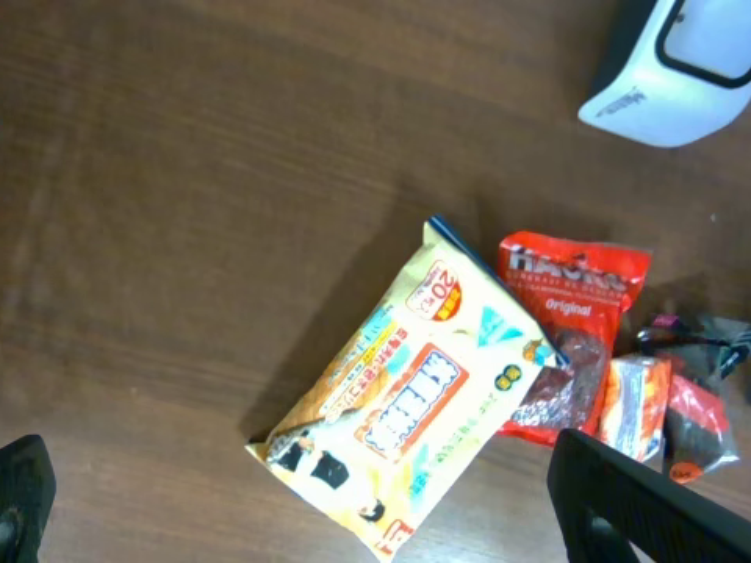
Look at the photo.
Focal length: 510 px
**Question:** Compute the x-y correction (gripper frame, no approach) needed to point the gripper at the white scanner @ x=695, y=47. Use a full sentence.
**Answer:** It's 253 millimetres right and 66 millimetres up in the gripper's frame.

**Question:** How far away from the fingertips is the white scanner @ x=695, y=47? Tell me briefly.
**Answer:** Estimated at 389 millimetres.

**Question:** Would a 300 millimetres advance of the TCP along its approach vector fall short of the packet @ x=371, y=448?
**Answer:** No

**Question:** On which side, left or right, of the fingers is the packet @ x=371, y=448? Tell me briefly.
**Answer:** Confirmed: right.

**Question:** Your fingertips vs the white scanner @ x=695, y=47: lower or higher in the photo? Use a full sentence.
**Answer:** In the photo, the fingertips appear lower than the white scanner @ x=695, y=47.

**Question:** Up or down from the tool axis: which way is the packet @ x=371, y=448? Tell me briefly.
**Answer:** Move the gripper down.

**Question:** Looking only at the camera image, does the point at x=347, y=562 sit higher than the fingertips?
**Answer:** No.

